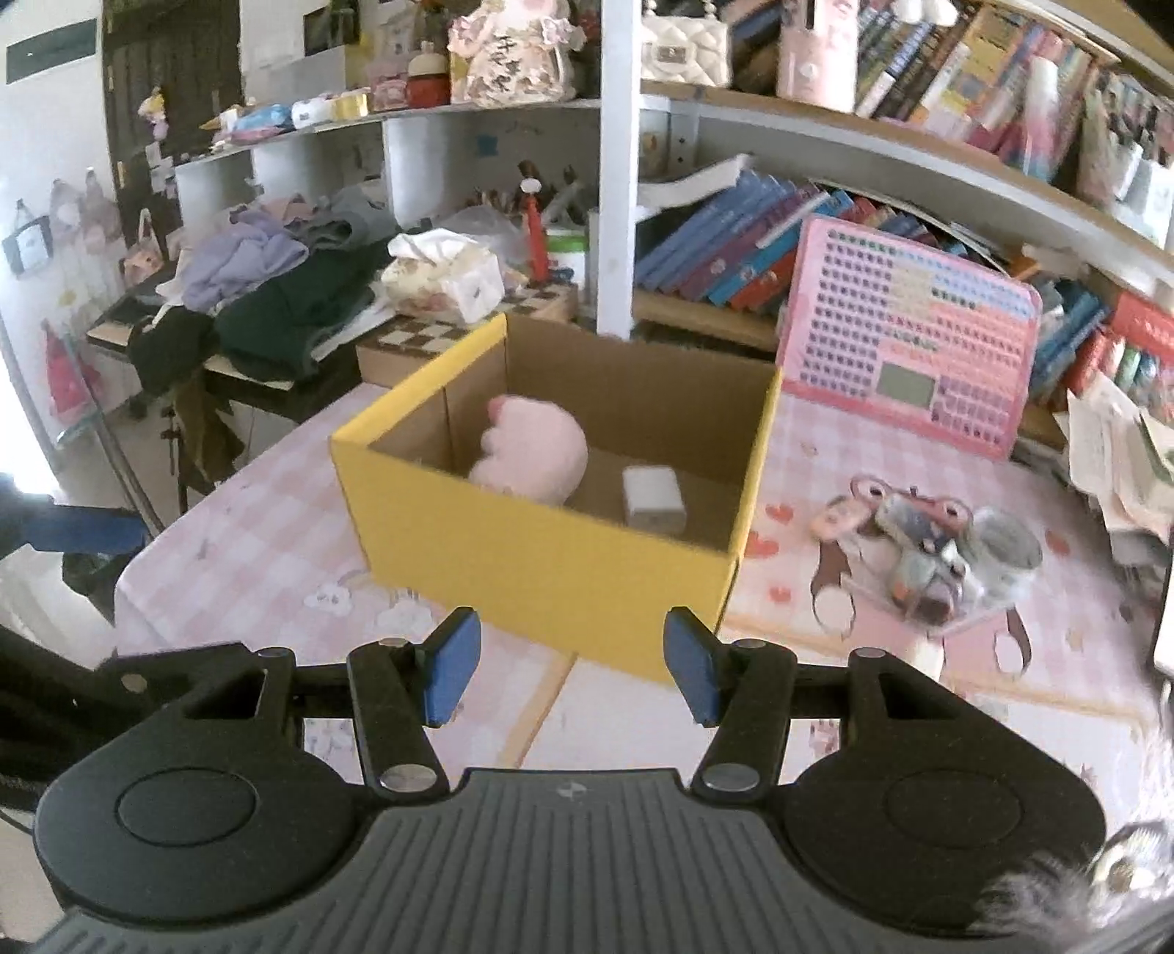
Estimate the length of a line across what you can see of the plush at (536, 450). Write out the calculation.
Real span ≈ 7.8 cm
Opposite edges: (483, 435), (585, 464)
Apparent span = √((585 - 483)² + (464 - 435)²) = 106 px
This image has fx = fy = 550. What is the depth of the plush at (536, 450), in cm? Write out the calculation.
Distance = focal length · real span / apparent span = 550 · 7.8 / 106 = 40.5 cm
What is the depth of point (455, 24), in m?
0.485
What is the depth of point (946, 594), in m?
0.318
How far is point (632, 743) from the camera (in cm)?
28.3
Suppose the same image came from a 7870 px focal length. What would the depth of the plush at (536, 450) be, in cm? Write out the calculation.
Distance = focal length · real span / apparent span = 7870 · 7.8 / 106 = 579.1 cm
